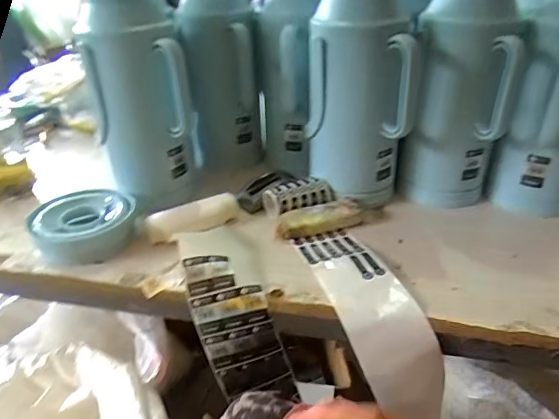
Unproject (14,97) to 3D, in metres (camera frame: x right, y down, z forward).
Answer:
(-0.689, -0.291, 1.120)

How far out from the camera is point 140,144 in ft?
2.331

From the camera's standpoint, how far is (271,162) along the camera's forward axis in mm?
905

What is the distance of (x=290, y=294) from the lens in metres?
0.568

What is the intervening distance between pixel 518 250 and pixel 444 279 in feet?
0.483

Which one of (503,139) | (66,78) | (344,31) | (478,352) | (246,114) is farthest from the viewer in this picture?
(66,78)

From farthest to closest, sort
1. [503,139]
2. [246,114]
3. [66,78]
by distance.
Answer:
1. [66,78]
2. [246,114]
3. [503,139]

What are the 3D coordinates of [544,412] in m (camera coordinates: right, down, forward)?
(0.444, 0.341, 0.722)

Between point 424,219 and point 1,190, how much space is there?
73.8 cm

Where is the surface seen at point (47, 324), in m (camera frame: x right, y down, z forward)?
(-0.535, 0.266, 0.993)

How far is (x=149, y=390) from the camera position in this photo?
22.86 inches

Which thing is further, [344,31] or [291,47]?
[291,47]

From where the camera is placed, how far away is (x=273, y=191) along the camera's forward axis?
70.7 cm

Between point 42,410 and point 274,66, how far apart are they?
629 millimetres

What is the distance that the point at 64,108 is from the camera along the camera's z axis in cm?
117.9

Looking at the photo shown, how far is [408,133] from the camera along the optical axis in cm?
67.1

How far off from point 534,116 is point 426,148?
169 millimetres

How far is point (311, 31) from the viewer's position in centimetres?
64.9

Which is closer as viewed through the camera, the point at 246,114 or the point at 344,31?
the point at 344,31

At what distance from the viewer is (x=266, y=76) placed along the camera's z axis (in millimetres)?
793

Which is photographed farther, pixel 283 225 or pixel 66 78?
pixel 66 78

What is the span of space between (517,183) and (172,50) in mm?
592

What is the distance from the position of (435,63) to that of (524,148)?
0.194 m
